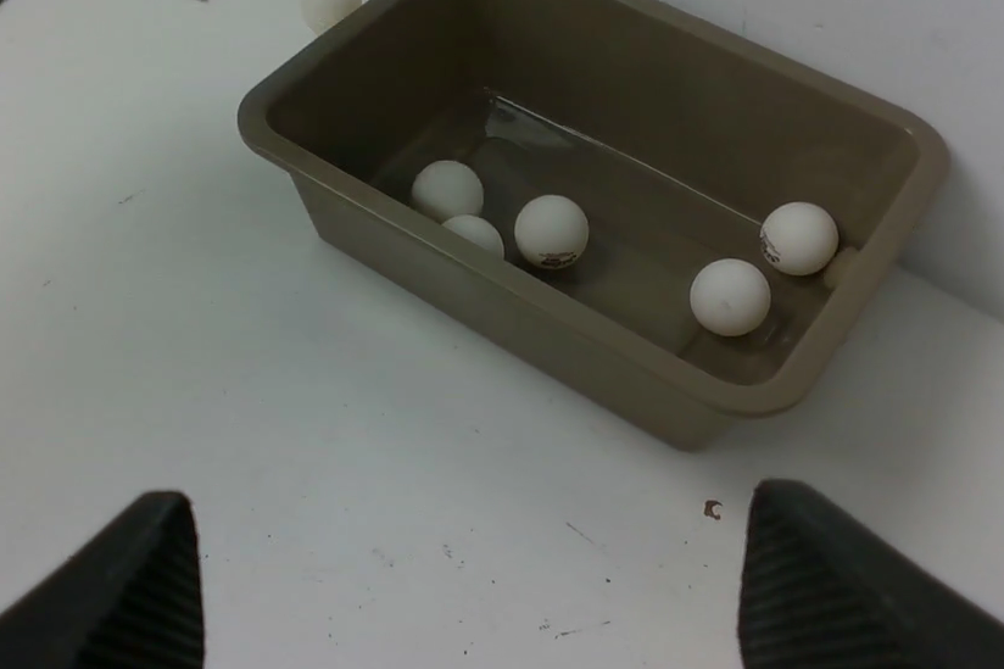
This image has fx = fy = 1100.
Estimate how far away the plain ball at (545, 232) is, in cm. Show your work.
True size ~ 4.0 cm
Edge pixels: (514, 232), (589, 232)
Apparent size = 589 - 514 = 75 px
Depth = focal length * true size / apparent size = 1100 * 4.0 / 75 = 58.7 cm
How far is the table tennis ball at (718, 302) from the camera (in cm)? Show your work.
True size ~ 3.9 cm
Edge pixels: (694, 315), (765, 280)
Apparent size = sqrt((765 - 694)**2 + (315 - 280)**2) = 79 px
Depth = focal length * true size / apparent size = 1100 * 3.9 / 79 = 54.3 cm
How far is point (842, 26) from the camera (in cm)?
57.3
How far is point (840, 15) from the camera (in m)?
0.571
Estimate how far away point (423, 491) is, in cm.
52.2
